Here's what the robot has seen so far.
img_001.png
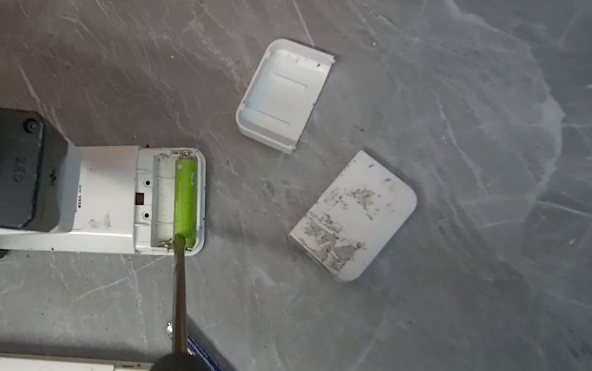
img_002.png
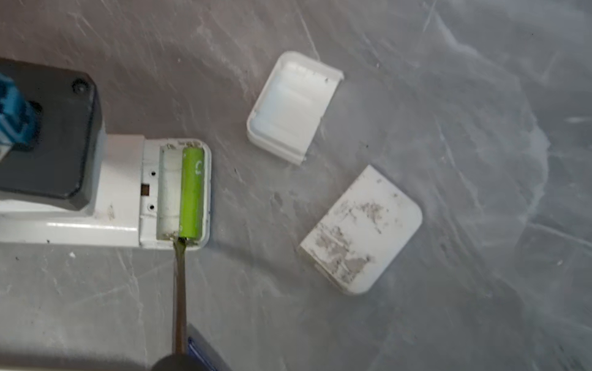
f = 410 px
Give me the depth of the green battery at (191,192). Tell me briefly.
Maybe 0.201 meters.
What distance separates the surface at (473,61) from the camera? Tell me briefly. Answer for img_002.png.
Maybe 0.275 meters.
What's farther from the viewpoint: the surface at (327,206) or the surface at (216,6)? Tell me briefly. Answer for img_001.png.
The surface at (216,6) is the farther one.
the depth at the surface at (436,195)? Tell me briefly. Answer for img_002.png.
Around 0.244 meters.
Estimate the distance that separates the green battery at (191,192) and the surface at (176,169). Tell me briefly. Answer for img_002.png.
Somewhere around 0.015 meters.
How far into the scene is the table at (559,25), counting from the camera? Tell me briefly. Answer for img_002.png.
Roughly 0.293 meters.
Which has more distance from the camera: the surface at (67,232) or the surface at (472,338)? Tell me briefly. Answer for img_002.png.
The surface at (472,338) sits farther back.
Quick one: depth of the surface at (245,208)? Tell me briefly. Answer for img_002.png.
I'd say 0.220 meters.
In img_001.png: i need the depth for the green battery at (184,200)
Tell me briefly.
Close to 0.202 meters.
